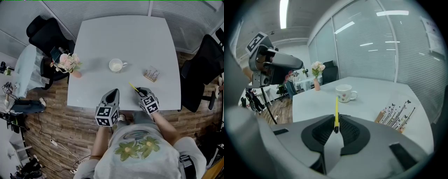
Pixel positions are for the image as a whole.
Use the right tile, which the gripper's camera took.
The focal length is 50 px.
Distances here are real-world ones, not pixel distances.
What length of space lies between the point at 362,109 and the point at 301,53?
12.153ft

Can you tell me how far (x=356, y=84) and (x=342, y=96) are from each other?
1.164ft

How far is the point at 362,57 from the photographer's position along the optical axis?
2.422 feet

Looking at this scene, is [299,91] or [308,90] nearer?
[308,90]

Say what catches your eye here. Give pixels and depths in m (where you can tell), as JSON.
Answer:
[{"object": "cup", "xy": [344, 93], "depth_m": 0.287}, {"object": "knife", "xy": [336, 111]}]

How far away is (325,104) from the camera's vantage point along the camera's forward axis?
13.15 inches

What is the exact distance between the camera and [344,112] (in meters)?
0.249

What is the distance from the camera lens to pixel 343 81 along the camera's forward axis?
0.779 m

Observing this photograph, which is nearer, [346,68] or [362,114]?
[362,114]

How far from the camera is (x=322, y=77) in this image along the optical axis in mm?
1478

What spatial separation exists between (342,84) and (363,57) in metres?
0.581

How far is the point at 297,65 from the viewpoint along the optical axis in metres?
0.112

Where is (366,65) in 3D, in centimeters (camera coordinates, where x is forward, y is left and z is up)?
(73.6, -48.8, 37.7)

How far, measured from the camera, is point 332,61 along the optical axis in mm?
1242

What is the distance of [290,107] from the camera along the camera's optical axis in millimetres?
1473

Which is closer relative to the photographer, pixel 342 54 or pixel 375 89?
pixel 375 89

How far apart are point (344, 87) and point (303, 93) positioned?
17.95 inches

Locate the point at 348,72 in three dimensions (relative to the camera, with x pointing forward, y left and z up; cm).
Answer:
(105.4, -25.7, 35.1)
